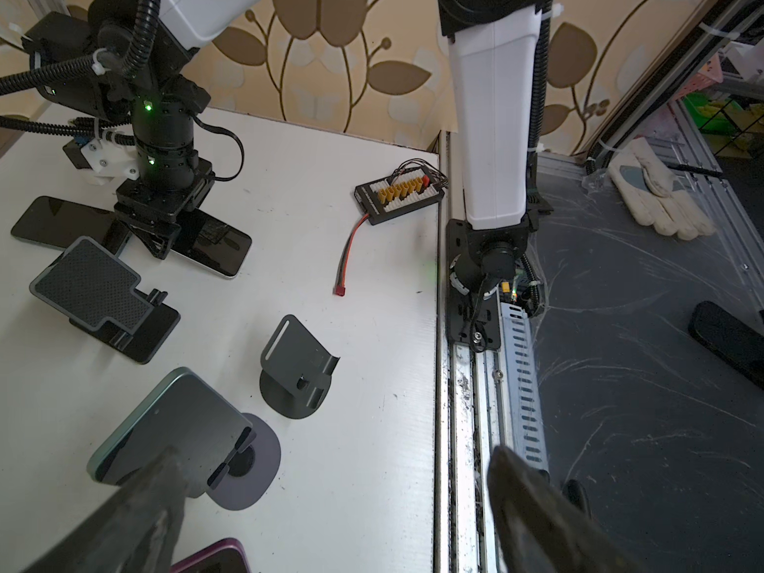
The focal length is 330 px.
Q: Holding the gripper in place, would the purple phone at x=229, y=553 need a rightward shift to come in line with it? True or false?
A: true
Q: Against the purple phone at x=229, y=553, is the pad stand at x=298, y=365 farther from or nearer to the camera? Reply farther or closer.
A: farther
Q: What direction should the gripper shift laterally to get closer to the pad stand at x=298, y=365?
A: left
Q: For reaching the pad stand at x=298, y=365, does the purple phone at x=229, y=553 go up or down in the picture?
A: up
